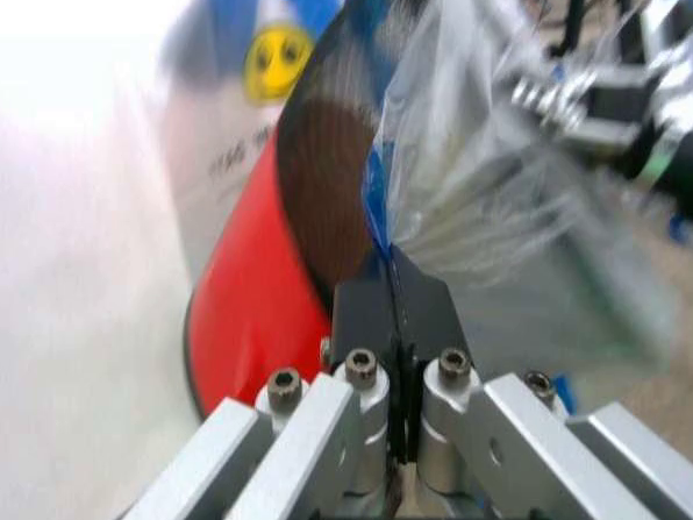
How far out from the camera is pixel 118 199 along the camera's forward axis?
0.350 metres

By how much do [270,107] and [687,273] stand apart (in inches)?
29.69

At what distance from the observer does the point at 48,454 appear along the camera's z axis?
1.188 feet

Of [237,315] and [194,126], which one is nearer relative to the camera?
[237,315]

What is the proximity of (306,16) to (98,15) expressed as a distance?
19.7 centimetres

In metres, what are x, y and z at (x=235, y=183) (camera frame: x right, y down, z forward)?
(-0.118, -0.061, 0.406)

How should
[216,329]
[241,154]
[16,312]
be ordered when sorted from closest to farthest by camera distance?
[216,329] < [16,312] < [241,154]

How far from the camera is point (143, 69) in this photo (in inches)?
12.25

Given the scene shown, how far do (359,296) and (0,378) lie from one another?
0.372 meters

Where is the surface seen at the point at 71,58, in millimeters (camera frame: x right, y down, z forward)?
(-220, -121, 305)

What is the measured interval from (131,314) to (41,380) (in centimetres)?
8.4

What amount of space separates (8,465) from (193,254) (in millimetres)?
216

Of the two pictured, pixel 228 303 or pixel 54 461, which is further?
pixel 54 461

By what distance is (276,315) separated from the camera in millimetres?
212

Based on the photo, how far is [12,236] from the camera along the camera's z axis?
12.06 inches

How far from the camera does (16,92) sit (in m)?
0.289

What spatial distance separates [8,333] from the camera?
0.320m

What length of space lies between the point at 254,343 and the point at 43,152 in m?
0.230

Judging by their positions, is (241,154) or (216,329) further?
(241,154)

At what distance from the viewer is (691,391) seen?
51.6 cm

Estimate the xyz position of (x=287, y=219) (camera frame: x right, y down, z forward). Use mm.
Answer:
(-31, -16, 200)

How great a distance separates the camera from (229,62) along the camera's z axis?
37.8 cm

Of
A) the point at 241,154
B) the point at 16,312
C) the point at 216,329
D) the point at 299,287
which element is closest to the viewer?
the point at 299,287
